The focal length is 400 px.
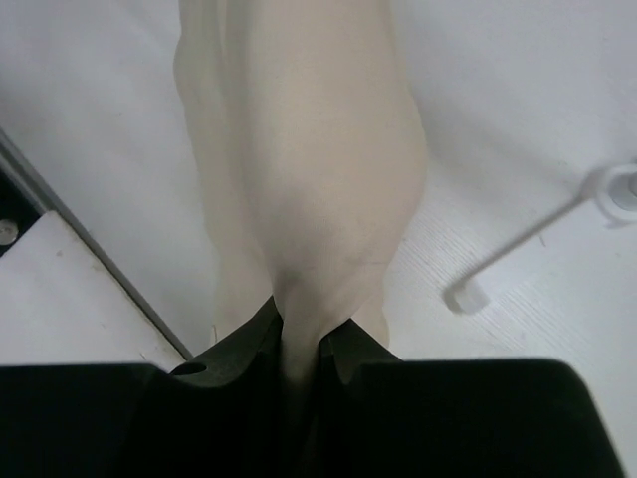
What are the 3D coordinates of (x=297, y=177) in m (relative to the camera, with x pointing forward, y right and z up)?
(0.111, -0.007, 0.018)

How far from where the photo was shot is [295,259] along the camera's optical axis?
0.365 ft

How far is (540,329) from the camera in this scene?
37.1cm

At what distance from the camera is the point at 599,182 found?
0.360 m

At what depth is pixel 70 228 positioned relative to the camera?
1.422ft

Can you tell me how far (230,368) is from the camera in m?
0.073

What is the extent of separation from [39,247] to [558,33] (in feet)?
1.981

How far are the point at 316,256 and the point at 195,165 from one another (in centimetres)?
35.5

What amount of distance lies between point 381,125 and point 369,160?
14mm

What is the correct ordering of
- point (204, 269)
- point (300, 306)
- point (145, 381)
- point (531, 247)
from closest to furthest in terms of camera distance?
point (145, 381)
point (300, 306)
point (531, 247)
point (204, 269)

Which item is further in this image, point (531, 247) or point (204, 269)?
point (204, 269)

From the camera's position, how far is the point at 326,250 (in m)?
0.111

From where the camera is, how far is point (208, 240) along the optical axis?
41.6 cm

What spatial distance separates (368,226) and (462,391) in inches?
3.52

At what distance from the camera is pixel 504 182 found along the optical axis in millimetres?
392

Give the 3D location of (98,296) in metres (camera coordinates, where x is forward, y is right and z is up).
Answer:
(0.418, -0.238, -0.058)

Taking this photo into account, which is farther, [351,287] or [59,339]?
[59,339]

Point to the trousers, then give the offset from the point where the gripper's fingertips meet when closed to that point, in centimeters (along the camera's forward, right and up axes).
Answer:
(300, 149), offset (-3.7, -0.1, 4.5)
